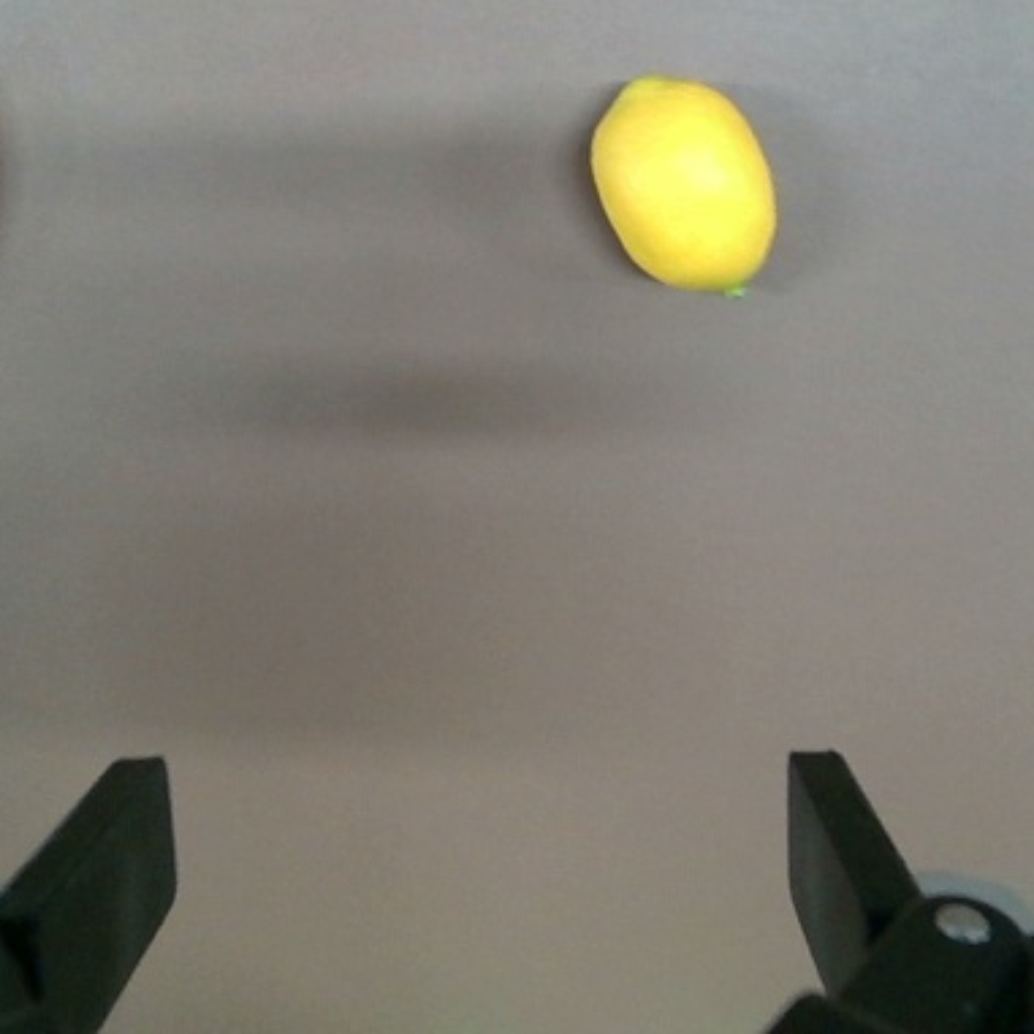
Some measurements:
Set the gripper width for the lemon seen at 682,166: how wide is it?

Just about 6.2 centimeters.

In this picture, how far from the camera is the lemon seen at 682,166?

Approximately 35.8 centimeters.

